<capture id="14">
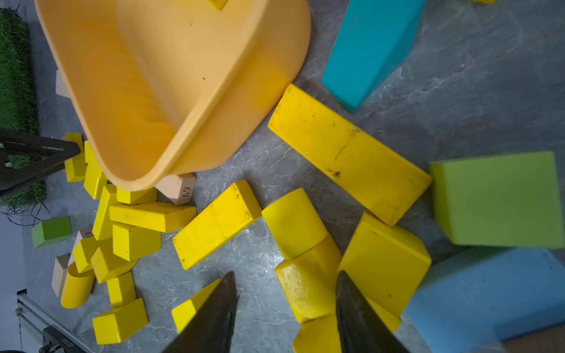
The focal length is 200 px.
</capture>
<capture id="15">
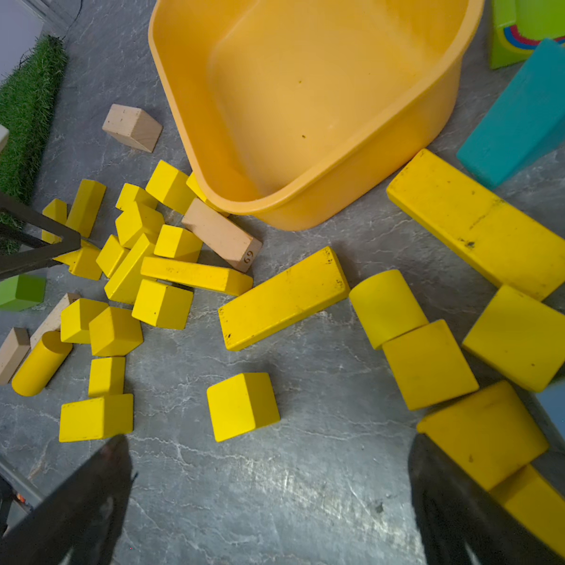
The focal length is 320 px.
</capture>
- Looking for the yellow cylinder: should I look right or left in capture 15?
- Left.
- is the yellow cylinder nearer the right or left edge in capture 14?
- Left.
